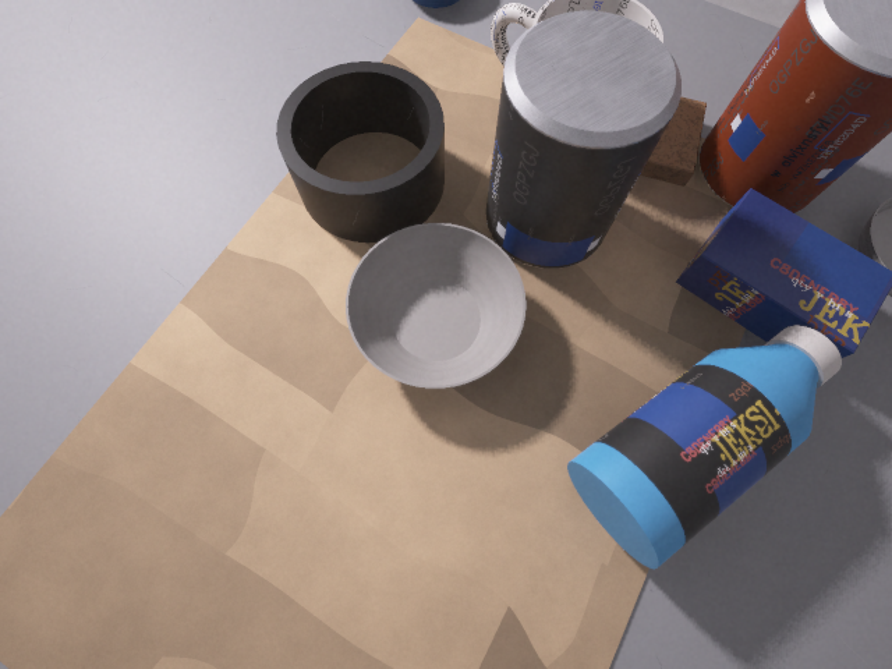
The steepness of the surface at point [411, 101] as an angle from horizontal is 90 deg.
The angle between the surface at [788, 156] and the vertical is 0 deg.
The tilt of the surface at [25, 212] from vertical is 90 deg.
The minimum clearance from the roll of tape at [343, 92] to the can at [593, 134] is 2.9 centimeters.
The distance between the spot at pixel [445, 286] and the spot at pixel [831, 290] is 20.0 centimeters.
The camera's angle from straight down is 20 deg.
